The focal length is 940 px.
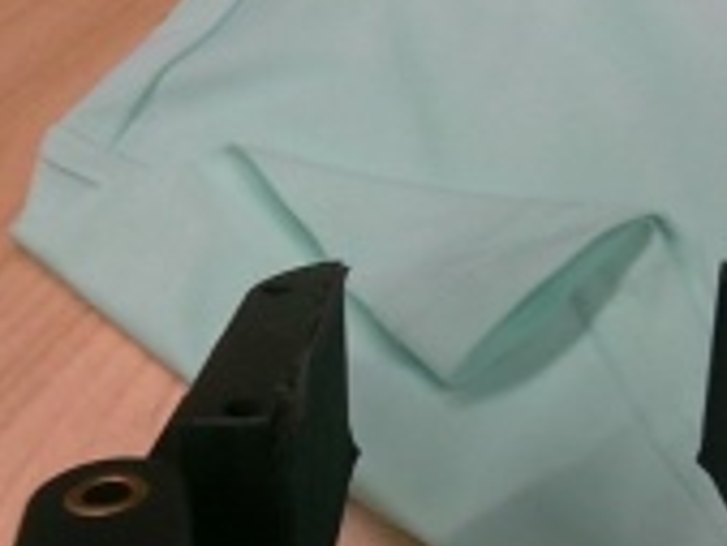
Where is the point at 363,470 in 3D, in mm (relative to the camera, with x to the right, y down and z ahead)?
(0, 29, 138)

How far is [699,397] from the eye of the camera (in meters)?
0.138

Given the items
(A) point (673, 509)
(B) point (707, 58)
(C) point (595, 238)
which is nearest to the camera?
(A) point (673, 509)

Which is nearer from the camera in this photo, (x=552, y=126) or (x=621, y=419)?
(x=621, y=419)

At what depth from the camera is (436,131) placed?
18.2cm

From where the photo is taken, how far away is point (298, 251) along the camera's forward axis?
0.173 meters

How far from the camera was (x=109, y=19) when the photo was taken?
0.211 m

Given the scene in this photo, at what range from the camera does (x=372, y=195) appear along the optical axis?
0.579 ft

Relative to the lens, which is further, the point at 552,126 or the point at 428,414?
the point at 552,126

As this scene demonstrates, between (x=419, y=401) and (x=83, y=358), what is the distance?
0.063m

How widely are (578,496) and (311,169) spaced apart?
0.084 metres

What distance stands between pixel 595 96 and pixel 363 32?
0.050 metres

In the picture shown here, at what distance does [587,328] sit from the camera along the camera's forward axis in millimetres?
150

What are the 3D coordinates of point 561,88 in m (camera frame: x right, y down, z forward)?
(0.039, -0.036, 0.182)

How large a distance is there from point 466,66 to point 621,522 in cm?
10.0

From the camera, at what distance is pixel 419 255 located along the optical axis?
0.546 ft

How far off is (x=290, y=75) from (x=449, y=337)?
2.87 inches

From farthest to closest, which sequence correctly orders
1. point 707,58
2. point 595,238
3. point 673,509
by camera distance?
point 707,58 > point 595,238 > point 673,509

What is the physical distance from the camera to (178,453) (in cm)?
7.8

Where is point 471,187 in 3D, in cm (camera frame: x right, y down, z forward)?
(2.0, -1.6, 17.4)

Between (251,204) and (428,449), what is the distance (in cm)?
6.5

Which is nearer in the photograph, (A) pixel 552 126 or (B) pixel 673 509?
(B) pixel 673 509

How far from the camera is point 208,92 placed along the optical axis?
195mm
